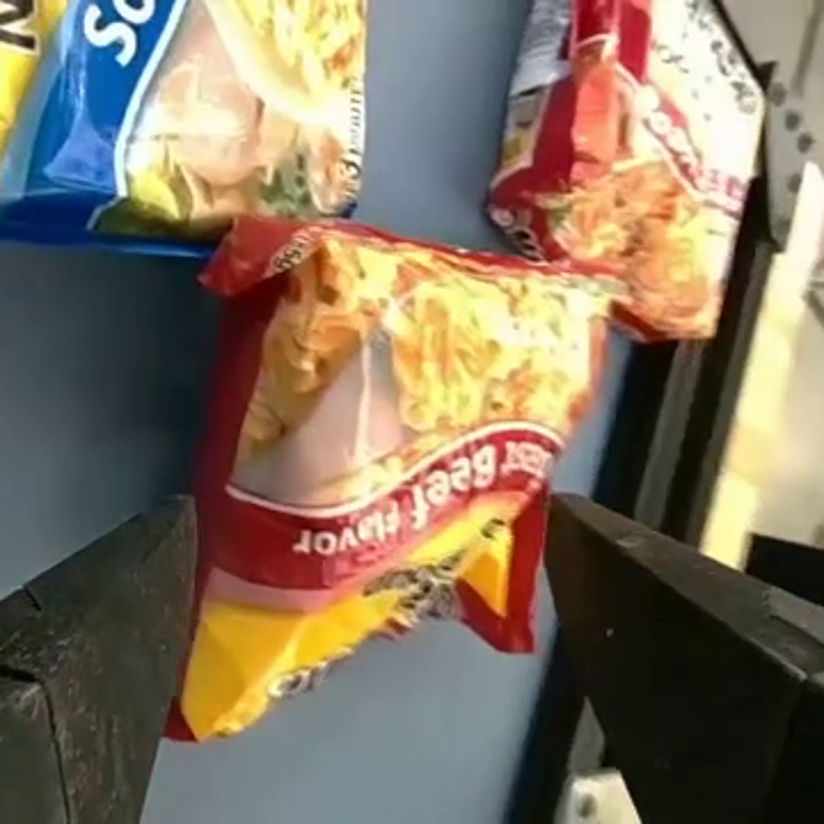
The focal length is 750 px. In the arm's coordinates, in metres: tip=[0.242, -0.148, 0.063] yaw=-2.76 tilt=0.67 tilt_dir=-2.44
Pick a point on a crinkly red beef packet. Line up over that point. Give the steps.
Crinkly red beef packet: pixel (381, 468)
Where the gripper would land: (282, 491)
Gap right in the image ≈ 0.018 m
Gap up in the image ≈ 0.002 m
Image right, in the arm's axes = (cos(yaw), sin(yaw)) = (cos(-2.76), sin(-2.76)) = (-0.928, -0.372)
Image up, in the arm's axes = (-sin(yaw), cos(yaw)) = (0.372, -0.928)
Move = gap right · image right + gap up · image up = 0.018 · (-0.928, -0.372) + 0.002 · (0.372, -0.928) = (-0.016, -0.009) m
New position = tip + move = (0.242, -0.148) + (-0.016, -0.009) = (0.226, -0.157) m
Distance to move = √((-0.016)² + (-0.009)²) = 0.018 m
Lined up already (within 0.02 m)? 0.018 < 0.02, so yes
